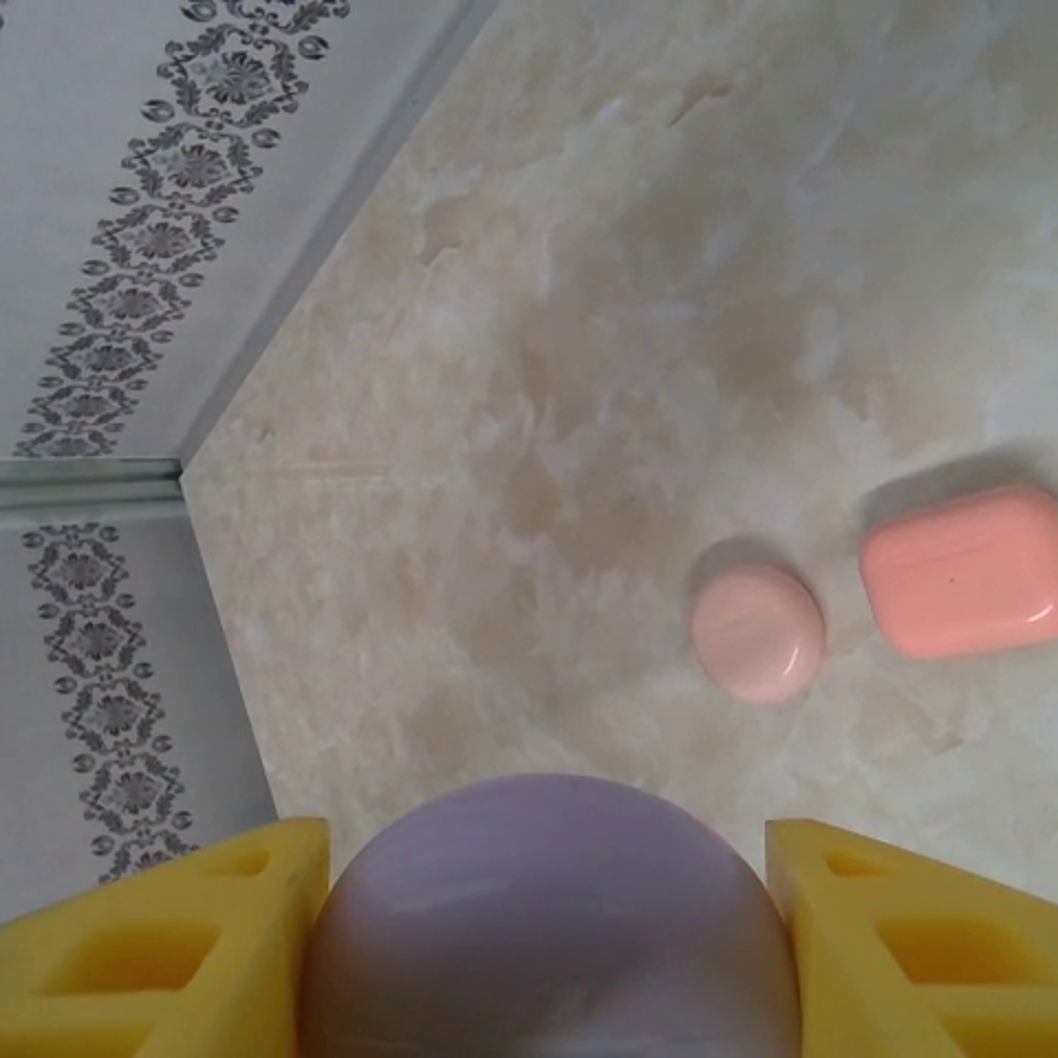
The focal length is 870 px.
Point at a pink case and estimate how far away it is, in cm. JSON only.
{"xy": [973, 574], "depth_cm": 24.3}
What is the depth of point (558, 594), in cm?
39.2
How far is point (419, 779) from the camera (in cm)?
48.6
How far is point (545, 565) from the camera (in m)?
0.40
